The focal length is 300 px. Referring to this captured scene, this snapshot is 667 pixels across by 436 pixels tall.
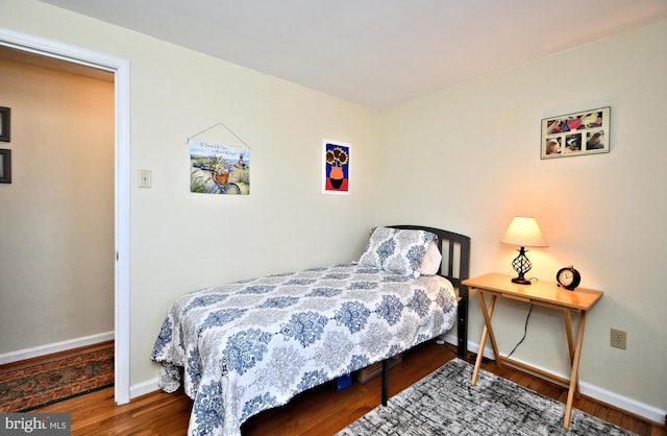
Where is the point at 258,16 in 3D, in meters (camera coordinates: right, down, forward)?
(-0.44, -1.19, 1.76)

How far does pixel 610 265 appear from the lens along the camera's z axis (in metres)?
1.98

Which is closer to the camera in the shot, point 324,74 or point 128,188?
point 128,188

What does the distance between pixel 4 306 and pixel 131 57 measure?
222 cm

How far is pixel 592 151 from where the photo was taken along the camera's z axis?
2035 mm

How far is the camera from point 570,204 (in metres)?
2.13

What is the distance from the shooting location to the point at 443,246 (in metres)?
2.86

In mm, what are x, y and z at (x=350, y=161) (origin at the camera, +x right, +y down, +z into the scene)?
(185, -612, 3221)

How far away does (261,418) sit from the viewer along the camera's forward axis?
178cm

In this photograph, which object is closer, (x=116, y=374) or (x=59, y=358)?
(x=116, y=374)

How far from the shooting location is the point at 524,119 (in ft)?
7.70

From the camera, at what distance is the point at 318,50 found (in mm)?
2135

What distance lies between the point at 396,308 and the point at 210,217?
1.52 metres

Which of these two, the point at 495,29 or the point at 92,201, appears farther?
the point at 92,201

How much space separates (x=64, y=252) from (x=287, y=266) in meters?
1.93

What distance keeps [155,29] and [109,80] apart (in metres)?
1.17

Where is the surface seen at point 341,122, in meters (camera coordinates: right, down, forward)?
(0.08, -0.99, 3.11)

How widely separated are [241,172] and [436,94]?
1986 mm

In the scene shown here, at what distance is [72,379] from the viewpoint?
2.16m

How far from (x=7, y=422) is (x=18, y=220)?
1.52 metres

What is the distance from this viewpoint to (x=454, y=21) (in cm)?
177
